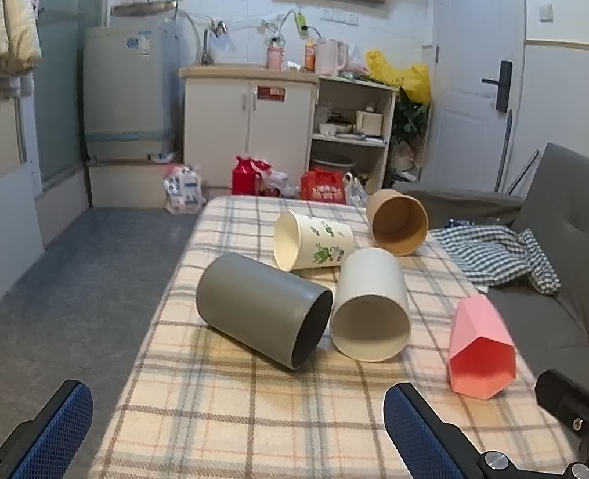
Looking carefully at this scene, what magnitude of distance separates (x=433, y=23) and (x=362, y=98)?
2.619ft

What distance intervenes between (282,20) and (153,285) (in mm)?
1828

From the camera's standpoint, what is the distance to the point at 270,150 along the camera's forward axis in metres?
1.966

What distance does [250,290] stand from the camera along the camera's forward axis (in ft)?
0.903

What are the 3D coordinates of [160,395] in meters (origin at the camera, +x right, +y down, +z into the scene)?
(-0.098, 0.115, 0.234)

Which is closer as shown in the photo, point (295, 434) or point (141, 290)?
point (295, 434)

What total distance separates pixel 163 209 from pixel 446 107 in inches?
70.00

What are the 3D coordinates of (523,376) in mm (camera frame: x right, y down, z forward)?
(249, 131, 300)

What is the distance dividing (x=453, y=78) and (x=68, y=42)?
2123mm

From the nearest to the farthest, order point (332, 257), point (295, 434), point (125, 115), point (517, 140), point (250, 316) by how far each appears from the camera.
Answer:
point (295, 434) < point (250, 316) < point (332, 257) < point (517, 140) < point (125, 115)

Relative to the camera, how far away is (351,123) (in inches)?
85.55

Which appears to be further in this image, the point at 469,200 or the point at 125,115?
the point at 125,115

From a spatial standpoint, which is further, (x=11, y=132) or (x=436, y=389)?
(x=11, y=132)

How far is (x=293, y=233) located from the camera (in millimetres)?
424

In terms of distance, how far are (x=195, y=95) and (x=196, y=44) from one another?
1.665 ft

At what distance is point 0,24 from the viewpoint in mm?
594

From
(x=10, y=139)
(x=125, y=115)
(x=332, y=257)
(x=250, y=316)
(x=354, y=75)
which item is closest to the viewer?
(x=250, y=316)

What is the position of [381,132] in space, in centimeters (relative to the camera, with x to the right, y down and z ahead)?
(55.2, -66.9, 211.6)

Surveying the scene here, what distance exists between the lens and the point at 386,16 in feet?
6.610

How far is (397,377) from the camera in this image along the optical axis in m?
0.288

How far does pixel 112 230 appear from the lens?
1.620 meters

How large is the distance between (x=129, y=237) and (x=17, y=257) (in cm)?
55.6

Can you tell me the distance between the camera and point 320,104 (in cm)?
202.7
